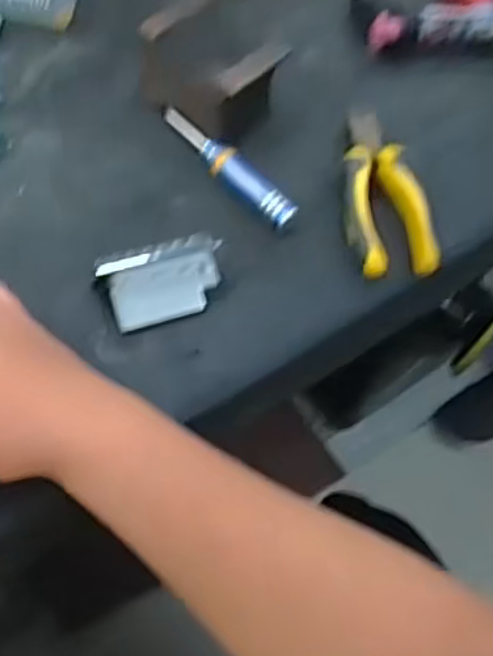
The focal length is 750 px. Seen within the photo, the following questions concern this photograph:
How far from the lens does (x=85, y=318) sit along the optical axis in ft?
1.58

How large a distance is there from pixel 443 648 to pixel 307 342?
0.20 m

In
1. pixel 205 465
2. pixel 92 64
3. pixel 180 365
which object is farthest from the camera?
pixel 92 64

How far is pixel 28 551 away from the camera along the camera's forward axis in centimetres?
101.1

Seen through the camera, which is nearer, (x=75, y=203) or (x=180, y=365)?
(x=180, y=365)

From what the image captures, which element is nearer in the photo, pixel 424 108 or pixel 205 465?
pixel 205 465

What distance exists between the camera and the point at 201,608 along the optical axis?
39.0 centimetres

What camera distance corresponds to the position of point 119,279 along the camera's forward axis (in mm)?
480

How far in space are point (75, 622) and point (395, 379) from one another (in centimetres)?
58.6

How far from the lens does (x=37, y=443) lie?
0.38 meters

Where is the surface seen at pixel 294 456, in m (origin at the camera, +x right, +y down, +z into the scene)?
(0.068, 0.206, 1.210)

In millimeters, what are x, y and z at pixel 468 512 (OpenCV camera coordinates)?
(443, 388, 1638)

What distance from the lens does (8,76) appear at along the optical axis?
0.60 m

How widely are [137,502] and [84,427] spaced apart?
48mm

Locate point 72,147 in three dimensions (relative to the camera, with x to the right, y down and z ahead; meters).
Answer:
(-0.134, -0.136, 0.569)

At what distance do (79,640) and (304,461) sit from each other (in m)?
0.45

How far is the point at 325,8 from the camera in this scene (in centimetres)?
69.5

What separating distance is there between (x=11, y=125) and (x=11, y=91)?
0.122 ft

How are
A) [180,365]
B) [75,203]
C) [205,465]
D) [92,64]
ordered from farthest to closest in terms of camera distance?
[92,64]
[75,203]
[180,365]
[205,465]

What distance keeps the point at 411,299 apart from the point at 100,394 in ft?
0.81

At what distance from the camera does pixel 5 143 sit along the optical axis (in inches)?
21.83

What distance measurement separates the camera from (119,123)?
23.27 inches
